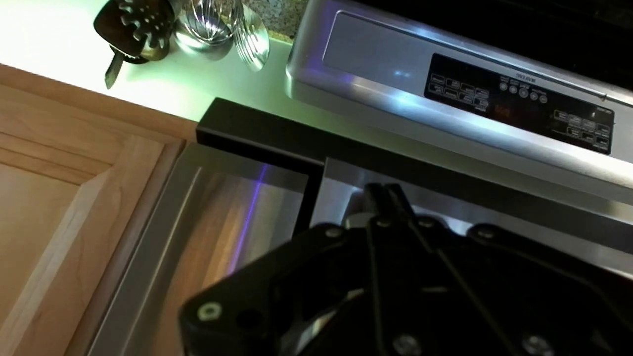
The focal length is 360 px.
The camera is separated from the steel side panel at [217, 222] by 202 mm.
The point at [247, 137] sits 231 mm from the camera.
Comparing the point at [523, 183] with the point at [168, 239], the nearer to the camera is the point at [168, 239].
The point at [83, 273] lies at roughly 228 mm from the camera.
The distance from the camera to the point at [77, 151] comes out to 284 mm.
